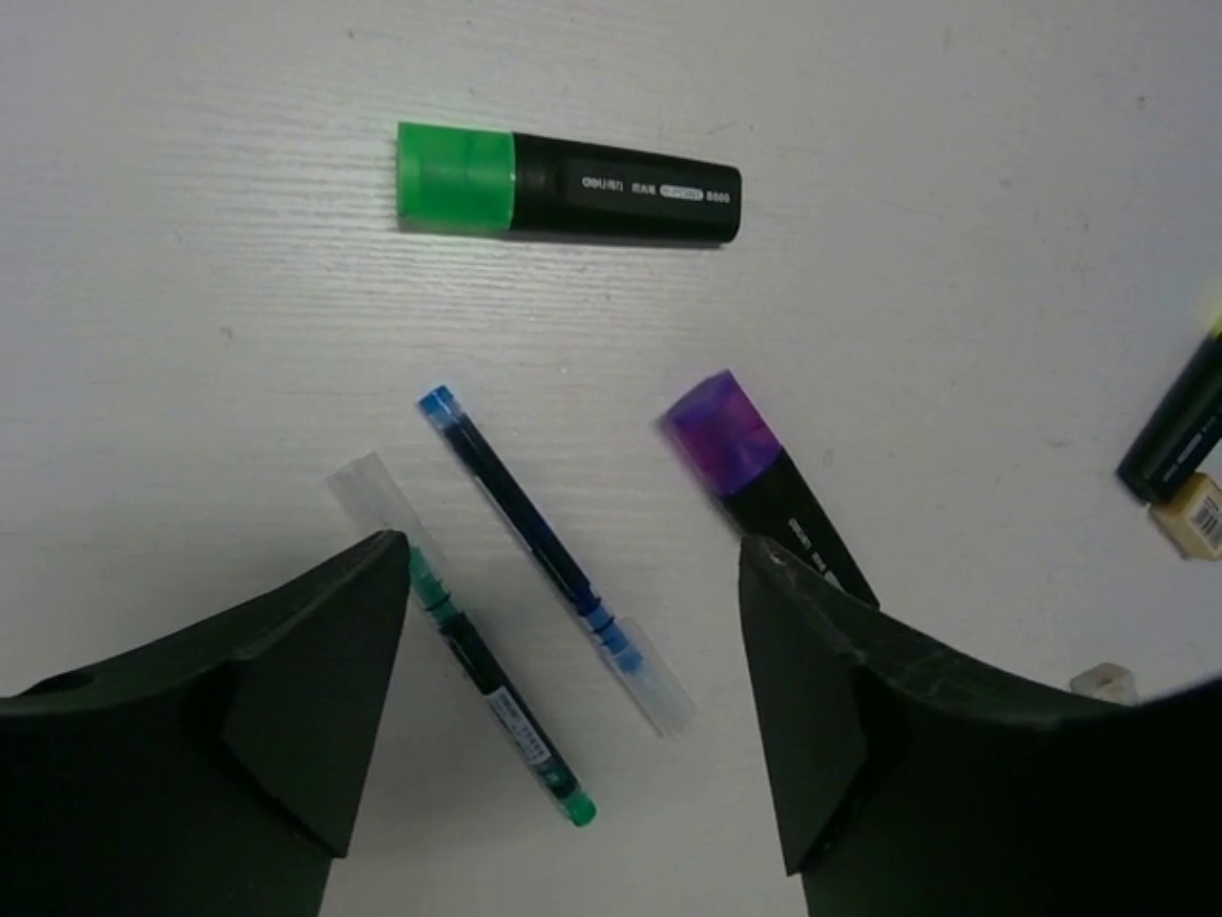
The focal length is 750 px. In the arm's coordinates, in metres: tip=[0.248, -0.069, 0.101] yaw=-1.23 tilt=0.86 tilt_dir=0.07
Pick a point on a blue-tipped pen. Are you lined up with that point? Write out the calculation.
Blue-tipped pen: pixel (545, 556)
Going straight down, the gripper lands at: (502, 503)
Gap right in the picture ≈ 0.014 m
Gap up in the picture ≈ -0.018 m
Picture right, in the arm's axes = (cos(yaw), sin(yaw)) = (cos(-1.23), sin(-1.23)) = (0.334, -0.942)
Picture up, in the arm's axes = (-sin(yaw), cos(yaw)) = (0.942, 0.334)
Move = gap right × picture right + gap up × picture up = 0.014 × (0.334, -0.942) + (-0.018) × (0.942, 0.334) = (-0.012, -0.019) m
New position = tip + move = (0.248, -0.069) + (-0.012, -0.019) = (0.236, -0.088) m
Length of the move = √((-0.012)² + (-0.019)²) = 0.022 m
Lined up (within 0.02 m)? 0.022 ≥ 0.02, so no
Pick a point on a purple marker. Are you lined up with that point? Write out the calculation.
Purple marker: pixel (764, 478)
Going straight down, the gripper lands at: (502, 503)
Gap right in the picture ≈ 0.084 m
Gap up in the picture ≈ 0.006 m
Picture right, in the arm's axes = (cos(yaw), sin(yaw)) = (cos(-1.23), sin(-1.23)) = (0.334, -0.942)
Picture up, in the arm's axes = (-sin(yaw), cos(yaw)) = (0.942, 0.334)
Move = gap right × picture right + gap up × picture up = 0.084 × (0.334, -0.942) + 0.006 × (0.942, 0.334) = (0.034, -0.077) m
New position = tip + move = (0.248, -0.069) + (0.034, -0.077) = (0.282, -0.146) m
Length of the move = √(0.034² + (-0.077)²) = 0.084 m
Lined up (within 0.02 m)? 0.084 ≥ 0.02, so no
